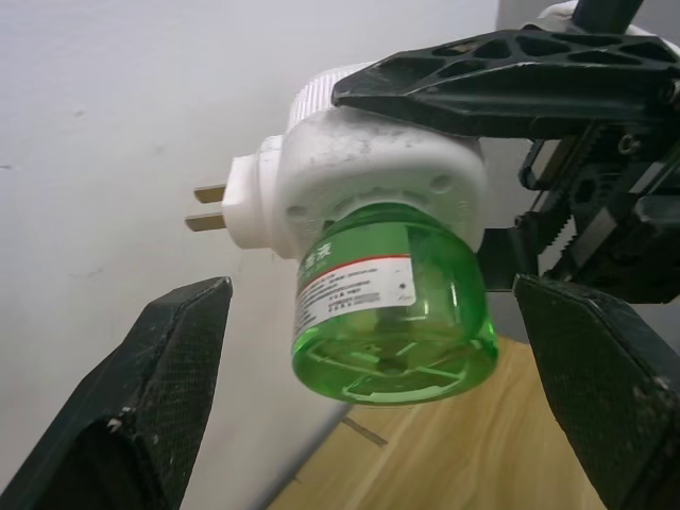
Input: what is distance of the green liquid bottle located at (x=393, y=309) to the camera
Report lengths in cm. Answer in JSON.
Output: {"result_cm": 7.8}
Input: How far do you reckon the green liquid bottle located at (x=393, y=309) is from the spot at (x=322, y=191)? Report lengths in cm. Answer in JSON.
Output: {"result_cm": 3.2}
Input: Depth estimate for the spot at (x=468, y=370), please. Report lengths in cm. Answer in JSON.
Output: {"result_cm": 9.0}
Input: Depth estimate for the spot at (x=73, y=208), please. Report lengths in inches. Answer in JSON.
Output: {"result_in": 5.8}
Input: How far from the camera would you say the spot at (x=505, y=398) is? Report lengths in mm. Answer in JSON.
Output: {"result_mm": 391}
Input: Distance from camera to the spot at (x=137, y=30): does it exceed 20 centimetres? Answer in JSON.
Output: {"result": false}
